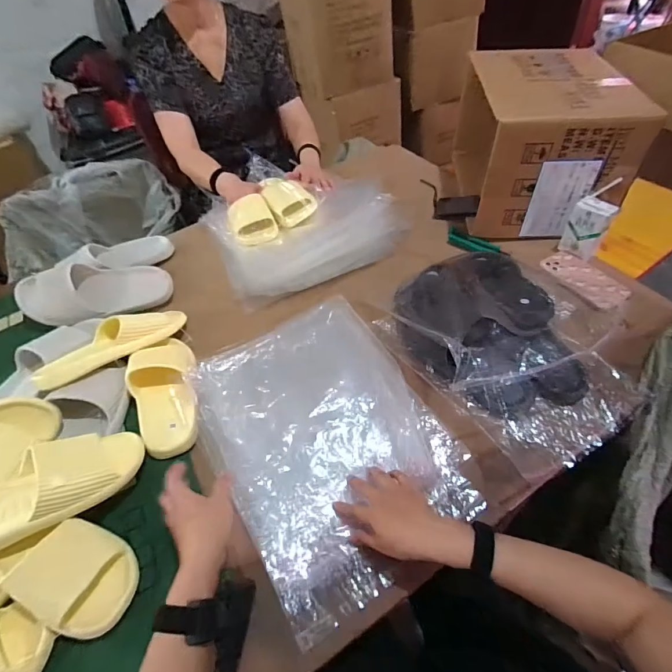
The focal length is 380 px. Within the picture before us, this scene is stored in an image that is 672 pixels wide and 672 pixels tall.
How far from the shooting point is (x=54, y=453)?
1.724 ft

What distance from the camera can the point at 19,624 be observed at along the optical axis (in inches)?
18.91

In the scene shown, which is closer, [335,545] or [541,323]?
[335,545]

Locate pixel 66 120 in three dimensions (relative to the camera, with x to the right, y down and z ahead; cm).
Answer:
(-114.7, -91.5, 180.2)

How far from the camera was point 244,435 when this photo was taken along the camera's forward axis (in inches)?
23.40

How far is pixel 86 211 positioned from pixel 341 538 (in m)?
1.181

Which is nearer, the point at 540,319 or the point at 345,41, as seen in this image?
the point at 540,319

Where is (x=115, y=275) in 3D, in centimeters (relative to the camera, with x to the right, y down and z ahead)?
(-44.2, -11.8, 81.8)

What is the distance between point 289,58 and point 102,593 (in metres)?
1.999

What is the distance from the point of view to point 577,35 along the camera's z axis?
1.874 m

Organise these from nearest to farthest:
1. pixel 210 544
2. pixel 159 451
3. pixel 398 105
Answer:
pixel 210 544, pixel 159 451, pixel 398 105

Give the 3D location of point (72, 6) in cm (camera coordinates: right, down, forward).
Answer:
(-109.7, -137.7, 179.7)

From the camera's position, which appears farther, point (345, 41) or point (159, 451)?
point (345, 41)

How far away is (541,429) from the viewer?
54.4 cm

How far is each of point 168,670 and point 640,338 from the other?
2.481ft

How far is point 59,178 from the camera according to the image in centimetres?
114.7

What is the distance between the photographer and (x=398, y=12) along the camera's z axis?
157.6cm

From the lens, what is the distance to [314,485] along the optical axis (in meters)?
0.536

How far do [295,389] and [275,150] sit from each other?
0.794m

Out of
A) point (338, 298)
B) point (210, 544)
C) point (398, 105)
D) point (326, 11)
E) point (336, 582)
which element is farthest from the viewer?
point (398, 105)

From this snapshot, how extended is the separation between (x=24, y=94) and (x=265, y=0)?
3.800 ft

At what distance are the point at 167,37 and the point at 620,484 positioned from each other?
1325mm

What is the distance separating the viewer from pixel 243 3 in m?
1.962
